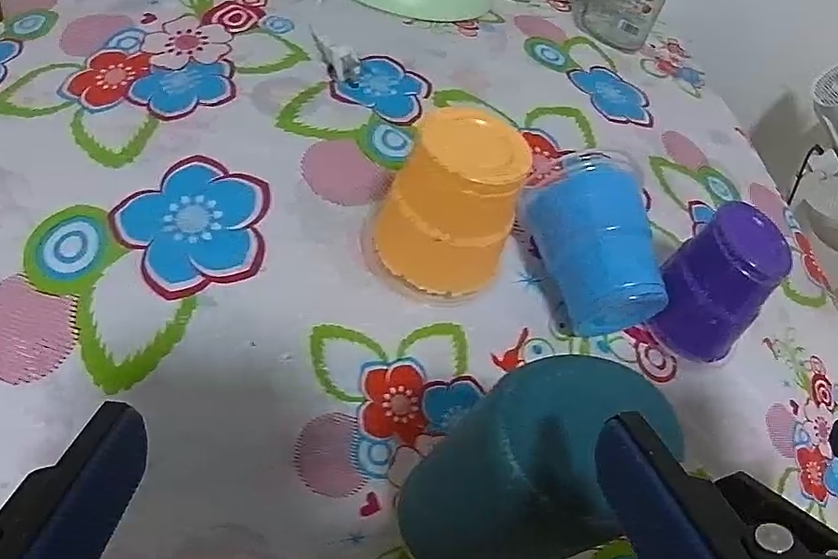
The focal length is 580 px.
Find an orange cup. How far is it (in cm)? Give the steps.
Location: (441, 233)
Edges: (418, 288), (488, 113)
Apparent span = √((488 - 418)² + (288 - 113)²) = 188 px
Physical span ≈ 9.1 cm
Depth = focal length · physical span / apparent span = 580 · 9.1 / 188 = 28.1 cm
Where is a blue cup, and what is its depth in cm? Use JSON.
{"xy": [586, 216], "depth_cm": 27.5}
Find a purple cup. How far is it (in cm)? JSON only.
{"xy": [726, 271], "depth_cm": 25.4}
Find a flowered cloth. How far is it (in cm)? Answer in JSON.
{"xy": [133, 199], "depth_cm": 30.0}
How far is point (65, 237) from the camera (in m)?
0.28
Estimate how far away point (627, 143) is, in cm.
42.9
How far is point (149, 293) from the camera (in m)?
0.27
